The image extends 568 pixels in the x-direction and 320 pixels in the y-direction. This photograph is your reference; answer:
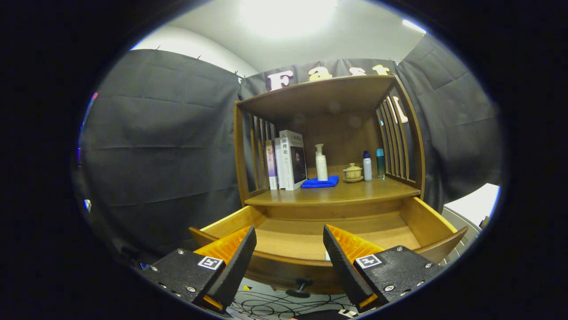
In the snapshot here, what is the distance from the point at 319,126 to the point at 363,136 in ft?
0.739

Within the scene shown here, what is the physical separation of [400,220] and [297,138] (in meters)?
0.558

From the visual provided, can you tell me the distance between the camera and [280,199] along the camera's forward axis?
0.431 meters

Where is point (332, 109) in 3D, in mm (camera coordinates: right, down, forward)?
(203, -288, 585)

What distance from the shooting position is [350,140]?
639mm

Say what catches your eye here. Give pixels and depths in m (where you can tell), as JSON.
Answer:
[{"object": "cabinet", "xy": [328, 133], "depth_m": 0.676}, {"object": "ceiling", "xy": [286, 15]}, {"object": "open drawer", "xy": [439, 231]}]

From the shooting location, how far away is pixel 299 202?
38.1cm

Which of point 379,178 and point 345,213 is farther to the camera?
point 379,178

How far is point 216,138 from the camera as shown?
1013 mm

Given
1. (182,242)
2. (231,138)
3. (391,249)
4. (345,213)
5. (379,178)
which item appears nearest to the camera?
(391,249)

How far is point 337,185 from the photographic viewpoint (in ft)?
1.739

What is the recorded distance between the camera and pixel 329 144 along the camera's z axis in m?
0.677

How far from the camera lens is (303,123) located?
0.720m

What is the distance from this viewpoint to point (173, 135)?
688 millimetres

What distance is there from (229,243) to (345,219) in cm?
42.9

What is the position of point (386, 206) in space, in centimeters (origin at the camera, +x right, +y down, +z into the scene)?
(32.1, 15.1, 37.4)

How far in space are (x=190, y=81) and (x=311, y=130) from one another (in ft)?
3.545

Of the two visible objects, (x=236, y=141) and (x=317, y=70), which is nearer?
(x=236, y=141)
